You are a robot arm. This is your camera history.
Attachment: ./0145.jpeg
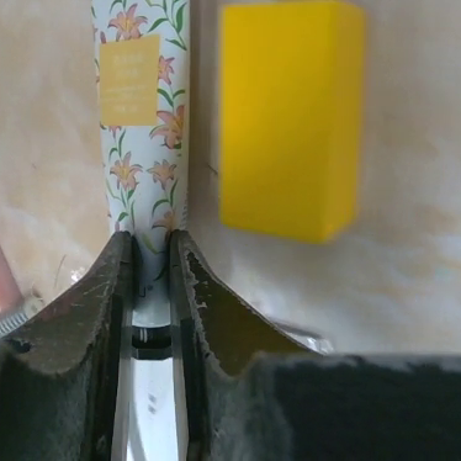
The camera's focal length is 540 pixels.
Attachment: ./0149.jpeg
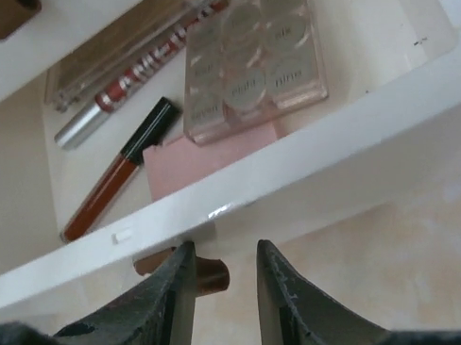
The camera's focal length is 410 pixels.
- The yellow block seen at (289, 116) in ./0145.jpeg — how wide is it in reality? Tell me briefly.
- About 3.3 cm.
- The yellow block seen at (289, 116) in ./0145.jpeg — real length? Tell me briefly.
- I'd put the yellow block seen at (289, 116) in ./0145.jpeg at 4.9 cm.
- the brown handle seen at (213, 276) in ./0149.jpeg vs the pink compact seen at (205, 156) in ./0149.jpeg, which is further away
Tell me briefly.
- The farther one is the pink compact.
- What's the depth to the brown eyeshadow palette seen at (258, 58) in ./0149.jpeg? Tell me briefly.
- I'd say 17.7 cm.
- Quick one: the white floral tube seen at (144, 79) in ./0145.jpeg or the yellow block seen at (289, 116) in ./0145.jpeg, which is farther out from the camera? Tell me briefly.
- Farther: the white floral tube
